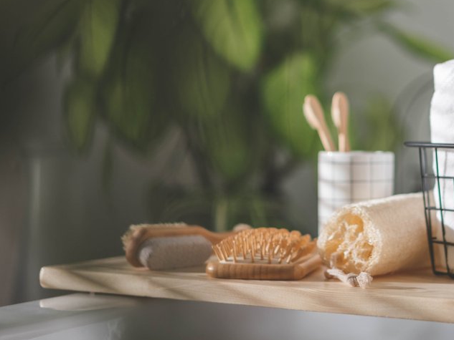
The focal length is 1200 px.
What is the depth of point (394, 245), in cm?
105.2
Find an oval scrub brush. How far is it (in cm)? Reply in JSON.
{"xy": [171, 245], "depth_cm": 112.3}
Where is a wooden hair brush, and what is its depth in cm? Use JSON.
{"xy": [265, 255], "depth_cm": 106.2}
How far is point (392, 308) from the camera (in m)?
0.953
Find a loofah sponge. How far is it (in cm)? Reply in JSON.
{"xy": [376, 236], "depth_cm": 104.2}
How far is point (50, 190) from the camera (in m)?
1.502
